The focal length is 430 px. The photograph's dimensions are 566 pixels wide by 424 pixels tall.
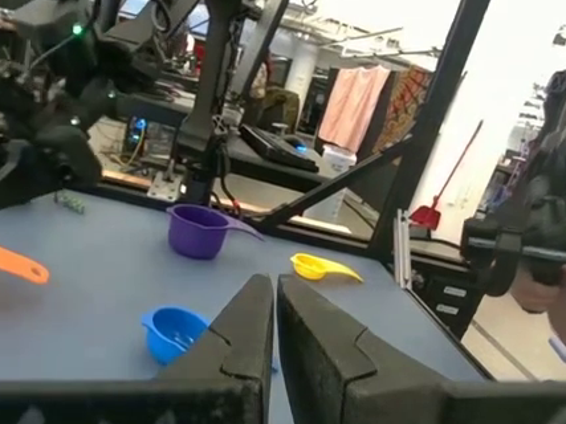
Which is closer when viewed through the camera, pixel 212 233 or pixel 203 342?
pixel 203 342

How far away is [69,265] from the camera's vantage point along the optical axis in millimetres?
467

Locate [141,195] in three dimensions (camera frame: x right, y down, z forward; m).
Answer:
(-0.249, -0.029, 0.731)

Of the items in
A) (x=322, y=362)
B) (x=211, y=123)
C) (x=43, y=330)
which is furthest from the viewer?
(x=211, y=123)

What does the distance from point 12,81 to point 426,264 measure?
737mm

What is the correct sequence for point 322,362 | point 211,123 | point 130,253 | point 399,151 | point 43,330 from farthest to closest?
point 399,151 → point 211,123 → point 130,253 → point 43,330 → point 322,362

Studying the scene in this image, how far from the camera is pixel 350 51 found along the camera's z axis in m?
4.62

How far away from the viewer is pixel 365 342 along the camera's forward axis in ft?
0.23

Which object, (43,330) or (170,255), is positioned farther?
(170,255)

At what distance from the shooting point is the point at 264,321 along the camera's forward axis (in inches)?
3.03

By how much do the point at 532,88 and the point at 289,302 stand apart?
4886 mm

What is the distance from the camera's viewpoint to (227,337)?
2.76 inches

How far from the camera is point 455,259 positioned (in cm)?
90.4

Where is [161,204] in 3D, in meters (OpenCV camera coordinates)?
(-0.215, -0.013, 0.737)

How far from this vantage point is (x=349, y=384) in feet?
0.19

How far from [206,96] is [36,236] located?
33.7 cm

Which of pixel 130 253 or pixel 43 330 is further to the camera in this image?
pixel 130 253

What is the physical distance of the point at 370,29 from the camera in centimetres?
456.6

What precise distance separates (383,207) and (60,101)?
1.904 feet

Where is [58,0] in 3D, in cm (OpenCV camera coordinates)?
(-22.9, -21.7, 41.7)

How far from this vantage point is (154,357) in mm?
369

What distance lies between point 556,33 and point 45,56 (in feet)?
15.84

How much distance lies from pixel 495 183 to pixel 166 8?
452.8cm
